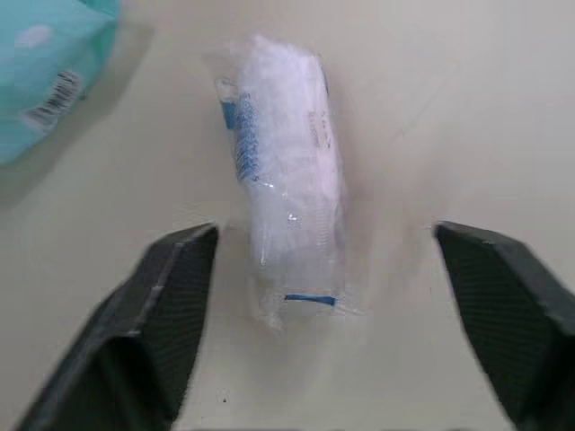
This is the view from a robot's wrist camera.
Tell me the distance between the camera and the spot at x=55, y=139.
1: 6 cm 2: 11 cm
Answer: 2: 11 cm
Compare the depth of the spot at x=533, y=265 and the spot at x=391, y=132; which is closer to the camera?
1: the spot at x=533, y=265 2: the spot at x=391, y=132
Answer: 1: the spot at x=533, y=265
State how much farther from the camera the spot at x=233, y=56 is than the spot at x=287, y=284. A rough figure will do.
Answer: 3 cm
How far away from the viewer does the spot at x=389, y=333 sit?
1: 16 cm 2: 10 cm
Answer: 2: 10 cm
